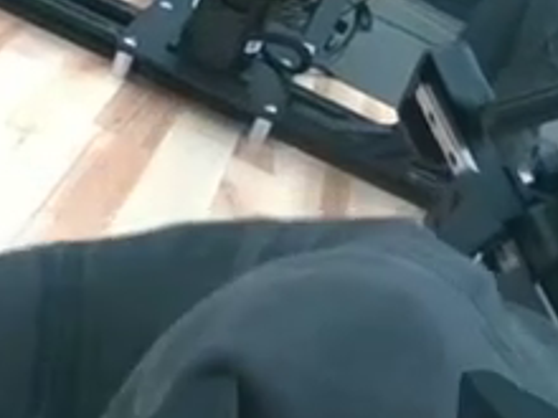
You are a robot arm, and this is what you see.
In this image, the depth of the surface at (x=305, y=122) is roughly 60.5 centimetres.
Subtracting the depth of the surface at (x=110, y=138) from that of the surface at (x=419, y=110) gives -13.6 centimetres.
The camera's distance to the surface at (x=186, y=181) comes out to 49.8 centimetres.
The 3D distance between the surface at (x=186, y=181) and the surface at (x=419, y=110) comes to 17.9 centimetres.
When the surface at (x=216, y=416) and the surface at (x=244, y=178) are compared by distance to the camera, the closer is the surface at (x=216, y=416).
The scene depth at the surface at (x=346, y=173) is 61.1 centimetres.
